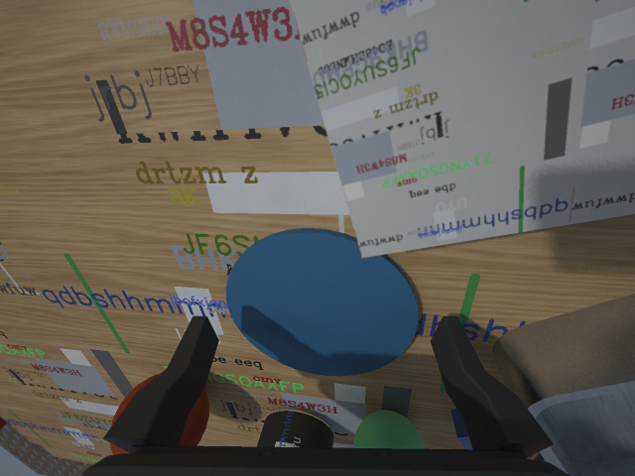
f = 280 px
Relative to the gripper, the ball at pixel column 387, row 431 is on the right.
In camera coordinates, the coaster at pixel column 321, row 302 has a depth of 0.138 metres.
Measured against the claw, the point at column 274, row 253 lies left.
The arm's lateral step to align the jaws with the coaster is 0.001 metres to the left.
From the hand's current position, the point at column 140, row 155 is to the left.
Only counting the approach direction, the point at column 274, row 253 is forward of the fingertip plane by 0.019 metres.
